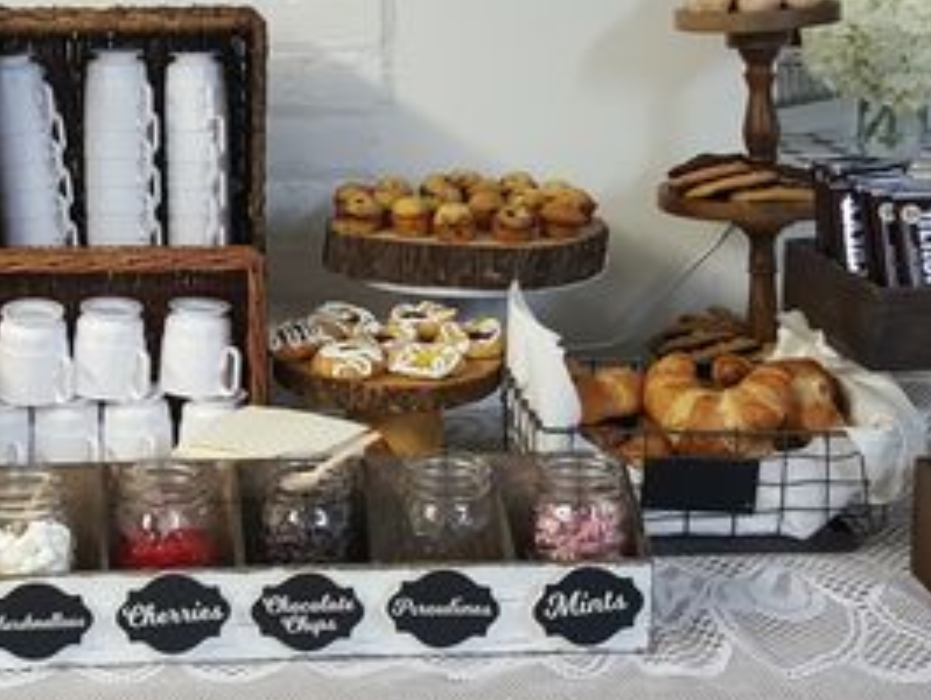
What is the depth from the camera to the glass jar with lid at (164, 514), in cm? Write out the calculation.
Opposite edges: (113, 514), (227, 514)
Physical size across the line of sight ≈ 7.6 cm
Apparent size = 227 − 113 = 114 px
Focal length ≈ 1700 px
Distance = focal length × physical size / apparent size = 1700 × 7.6 / 114 = 113.3 cm
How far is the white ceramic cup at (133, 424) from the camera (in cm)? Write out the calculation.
Opposite edges: (100, 428), (174, 428)
Physical size across the line of sight ≈ 5.8 cm
Apparent size = 174 − 100 = 74 px
Distance = focal length × physical size / apparent size = 1700 × 5.8 / 74 = 133.2 cm
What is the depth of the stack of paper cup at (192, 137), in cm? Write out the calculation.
Opposite edges: (194, 51), (199, 247)
Physical size across the line of sight ≈ 17.5 cm
Apparent size = √((199 − 194)² + (247 − 51)²) = 196 px
Distance = focal length × physical size / apparent size = 1700 × 17.5 / 196 = 151.8 cm
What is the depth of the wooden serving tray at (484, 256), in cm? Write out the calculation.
Opposite edges: (321, 256), (608, 256)
Physical size across the line of sight ≈ 25.4 cm
Apparent size = 608 − 321 = 287 px
Distance = focal length × physical size / apparent size = 1700 × 25.4 / 287 = 150.5 cm
